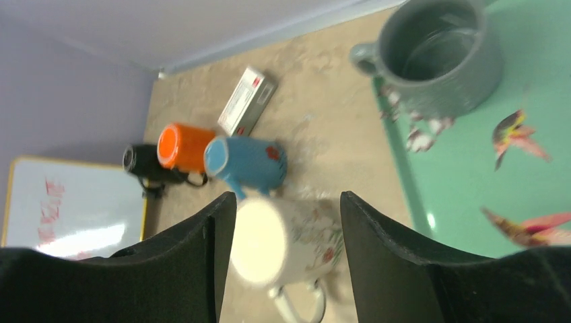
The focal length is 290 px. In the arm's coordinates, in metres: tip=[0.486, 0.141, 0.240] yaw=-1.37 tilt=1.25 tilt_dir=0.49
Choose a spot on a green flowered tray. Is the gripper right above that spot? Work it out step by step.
Green flowered tray: at (452, 181)
Spot straight below the gripper: (418, 218)
Error right in the picture ~ 0.037 m
Error up in the picture ~ 0.035 m
Picture right, in the arm's axes = (cos(yaw), sin(yaw)) = (cos(-1.37), sin(-1.37)) = (0.199, -0.980)
Picture up, in the arm's axes = (-sin(yaw), cos(yaw)) = (0.980, 0.199)
Move = error right * picture right + error up * picture up = 0.037 * (0.199, -0.980) + 0.035 * (0.980, 0.199) = (0.042, -0.029) m
Target = tip + move = (0.486, 0.141) + (0.042, -0.029) = (0.528, 0.112) m
Length of the move = sqrt(0.042**2 + (-0.029)**2) = 0.051 m
Lined up (within 0.02 m)? 0.051 >= 0.02, so no
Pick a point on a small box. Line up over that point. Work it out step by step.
Small box: at (254, 90)
Spot straight below the gripper: (418, 218)
Error right in the picture ~ -0.221 m
Error up in the picture ~ 0.210 m
Picture right, in the arm's axes = (cos(yaw), sin(yaw)) = (cos(-1.37), sin(-1.37)) = (0.199, -0.980)
Picture up, in the arm's axes = (-sin(yaw), cos(yaw)) = (0.980, 0.199)
Move = error right * picture right + error up * picture up = -0.221 * (0.199, -0.980) + 0.210 * (0.980, 0.199) = (0.162, 0.258) m
Target = tip + move = (0.486, 0.141) + (0.162, 0.258) = (0.648, 0.399) m
Length of the move = sqrt(0.162**2 + 0.258**2) = 0.305 m
Lined up before moving (within 0.02 m)? 0.305 >= 0.02, so no
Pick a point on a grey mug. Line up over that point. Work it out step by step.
Grey mug: at (433, 55)
Spot straight below the gripper: (418, 218)
Error right in the picture ~ 0.038 m
Error up in the picture ~ 0.171 m
Picture right, in the arm's axes = (cos(yaw), sin(yaw)) = (cos(-1.37), sin(-1.37)) = (0.199, -0.980)
Picture up, in the arm's axes = (-sin(yaw), cos(yaw)) = (0.980, 0.199)
Move = error right * picture right + error up * picture up = 0.038 * (0.199, -0.980) + 0.171 * (0.980, 0.199) = (0.175, -0.003) m
Target = tip + move = (0.486, 0.141) + (0.175, -0.003) = (0.661, 0.138) m
Length of the move = sqrt(0.175**2 + (-0.003)**2) = 0.175 m
Lined up before moving (within 0.02 m)? 0.175 >= 0.02, so no
